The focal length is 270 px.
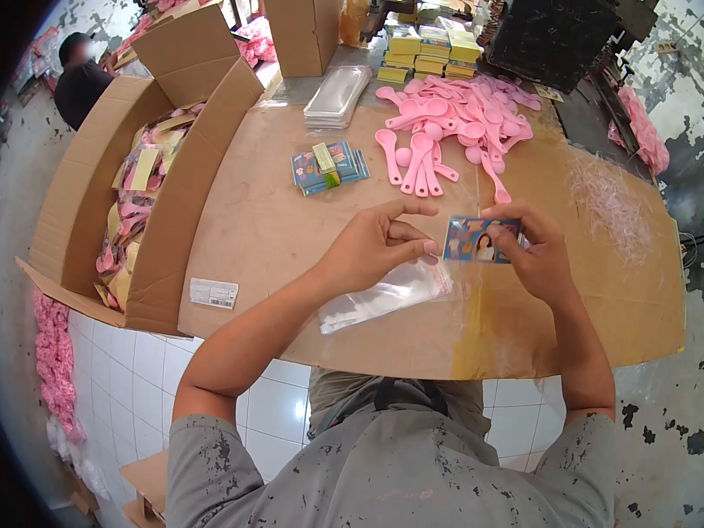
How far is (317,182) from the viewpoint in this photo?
40.3 cm

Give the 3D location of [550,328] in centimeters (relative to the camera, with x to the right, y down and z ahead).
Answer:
(30.9, 10.5, 33.4)

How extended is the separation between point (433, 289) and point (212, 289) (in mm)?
332

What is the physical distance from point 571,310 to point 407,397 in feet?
1.067

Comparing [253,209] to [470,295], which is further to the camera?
[253,209]

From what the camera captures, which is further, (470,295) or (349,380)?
(349,380)

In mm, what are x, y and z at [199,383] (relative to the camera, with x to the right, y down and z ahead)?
(-203, 152, 287)

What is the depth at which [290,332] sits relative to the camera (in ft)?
1.009

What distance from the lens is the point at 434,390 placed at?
453 mm

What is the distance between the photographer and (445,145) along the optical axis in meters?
0.421

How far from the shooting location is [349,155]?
16.11 inches

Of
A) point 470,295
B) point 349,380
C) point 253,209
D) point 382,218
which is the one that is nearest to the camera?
point 382,218

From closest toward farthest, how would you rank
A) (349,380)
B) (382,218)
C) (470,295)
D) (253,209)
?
1. (382,218)
2. (470,295)
3. (253,209)
4. (349,380)

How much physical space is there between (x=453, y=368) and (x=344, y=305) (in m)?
0.174

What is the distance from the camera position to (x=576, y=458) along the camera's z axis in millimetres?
171

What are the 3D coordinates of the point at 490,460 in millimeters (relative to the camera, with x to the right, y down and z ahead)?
(223, 339, 326)

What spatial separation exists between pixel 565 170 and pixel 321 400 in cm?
70.6

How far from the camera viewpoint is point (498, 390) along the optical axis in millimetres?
1051

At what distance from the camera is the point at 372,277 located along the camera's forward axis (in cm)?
28.9

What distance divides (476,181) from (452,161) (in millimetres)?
53

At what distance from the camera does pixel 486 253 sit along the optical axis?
291 millimetres

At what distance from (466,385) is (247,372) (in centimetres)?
44.7
